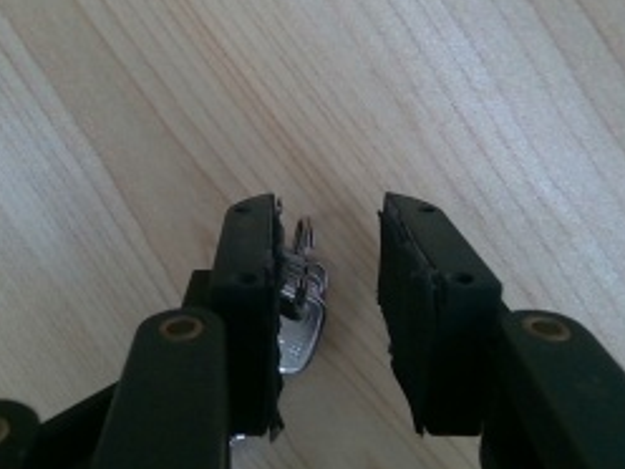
Query: So how far away from us is pixel column 86, row 296 in this picture? Roughly is fine.
Result: 14 centimeters
Query: Find the real distance, not the image one, between pixel column 192, row 374 and pixel column 61, row 44. Roughly is fine.
Result: 10 centimeters
Query: Determine the distance from pixel column 86, row 296 to pixel column 618, row 238. Roughly is fine.
Result: 13 centimeters
Query: Camera-to-pixel column 192, row 374 range? Roughly is fine.
Result: 6 centimeters
